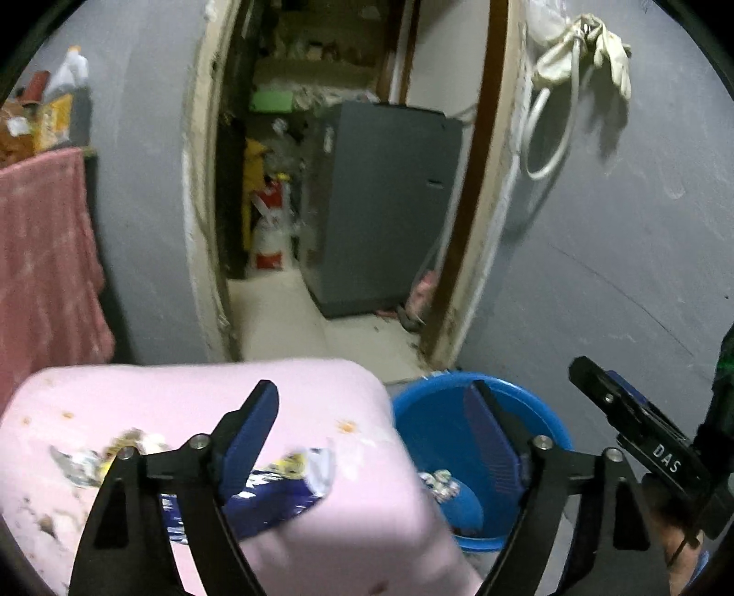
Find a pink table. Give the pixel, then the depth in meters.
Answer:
(184, 394), 0.203 meters

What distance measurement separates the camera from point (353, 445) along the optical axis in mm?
189

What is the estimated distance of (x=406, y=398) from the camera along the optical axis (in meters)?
0.36

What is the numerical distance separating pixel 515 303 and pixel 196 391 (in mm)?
822

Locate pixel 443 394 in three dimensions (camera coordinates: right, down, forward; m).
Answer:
(0.110, 0.126, 0.392)

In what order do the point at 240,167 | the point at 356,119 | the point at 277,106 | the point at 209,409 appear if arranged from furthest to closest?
the point at 277,106, the point at 240,167, the point at 356,119, the point at 209,409

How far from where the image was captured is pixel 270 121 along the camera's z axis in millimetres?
1183

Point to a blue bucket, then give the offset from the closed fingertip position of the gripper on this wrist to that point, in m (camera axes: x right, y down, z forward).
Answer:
(427, 431), offset (0.097, 0.167, 0.294)

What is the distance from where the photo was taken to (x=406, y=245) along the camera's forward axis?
107.4 centimetres

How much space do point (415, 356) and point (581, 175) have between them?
0.84 metres

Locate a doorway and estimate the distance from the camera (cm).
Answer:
[349,229], 95.7 cm

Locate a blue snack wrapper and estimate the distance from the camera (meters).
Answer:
(275,491), 0.143 meters

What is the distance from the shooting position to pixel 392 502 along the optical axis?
153 mm

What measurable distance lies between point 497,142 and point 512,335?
1.848ft

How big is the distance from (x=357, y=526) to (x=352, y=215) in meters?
0.92

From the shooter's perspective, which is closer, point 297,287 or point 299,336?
point 299,336

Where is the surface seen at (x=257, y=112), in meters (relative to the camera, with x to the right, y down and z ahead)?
(-0.590, -1.044, 1.143)

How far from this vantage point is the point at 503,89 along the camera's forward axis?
50.6cm

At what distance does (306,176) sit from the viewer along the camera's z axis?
1166 mm

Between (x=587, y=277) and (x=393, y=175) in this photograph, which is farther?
(x=393, y=175)

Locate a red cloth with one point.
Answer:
(41, 257)

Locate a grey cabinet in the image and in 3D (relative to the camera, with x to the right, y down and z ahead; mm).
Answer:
(386, 206), at (62, -362, 956)

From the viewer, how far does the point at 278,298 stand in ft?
4.09
